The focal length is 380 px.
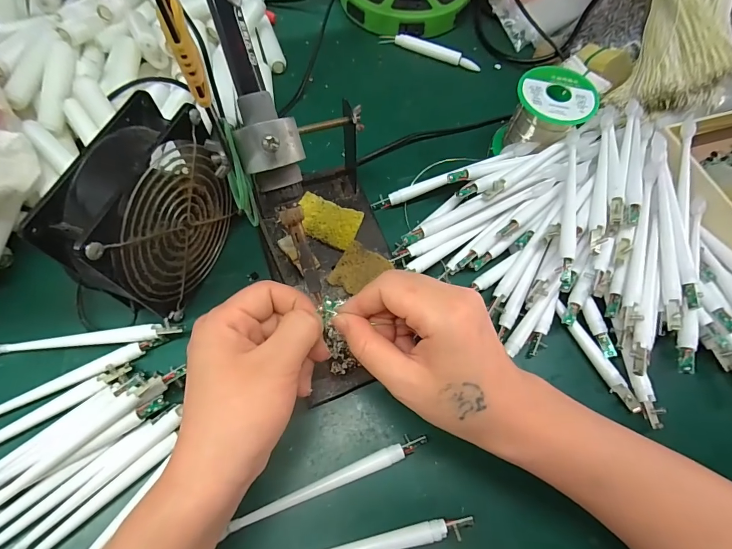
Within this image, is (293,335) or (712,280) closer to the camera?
(293,335)

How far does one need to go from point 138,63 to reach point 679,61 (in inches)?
20.00

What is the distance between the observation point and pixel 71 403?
265mm

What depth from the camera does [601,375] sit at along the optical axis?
0.287 meters

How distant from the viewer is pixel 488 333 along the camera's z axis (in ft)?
0.647

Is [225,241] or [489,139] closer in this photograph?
[225,241]

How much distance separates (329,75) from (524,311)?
1.046 ft

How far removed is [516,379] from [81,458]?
0.276 meters

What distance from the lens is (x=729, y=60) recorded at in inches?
12.91

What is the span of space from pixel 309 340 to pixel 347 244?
131 mm

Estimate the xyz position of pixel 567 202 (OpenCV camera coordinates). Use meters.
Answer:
(0.159, -0.057, 0.296)

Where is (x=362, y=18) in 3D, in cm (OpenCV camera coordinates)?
(-0.4, -29.4, 43.2)

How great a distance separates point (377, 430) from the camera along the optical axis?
0.270m

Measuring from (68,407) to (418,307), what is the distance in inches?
10.11

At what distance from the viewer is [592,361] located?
29.1 cm

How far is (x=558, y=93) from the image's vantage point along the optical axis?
12.71 inches

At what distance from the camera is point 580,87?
320 mm

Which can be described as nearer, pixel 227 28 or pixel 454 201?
pixel 227 28

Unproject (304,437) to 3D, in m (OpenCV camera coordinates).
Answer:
(-0.044, 0.116, 0.267)

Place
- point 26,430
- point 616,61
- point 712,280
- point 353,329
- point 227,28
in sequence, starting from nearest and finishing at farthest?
1. point 227,28
2. point 353,329
3. point 26,430
4. point 712,280
5. point 616,61

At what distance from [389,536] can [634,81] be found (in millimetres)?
454

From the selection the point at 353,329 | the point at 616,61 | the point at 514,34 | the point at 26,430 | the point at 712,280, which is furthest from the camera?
the point at 514,34

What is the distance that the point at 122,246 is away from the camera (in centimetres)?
21.4
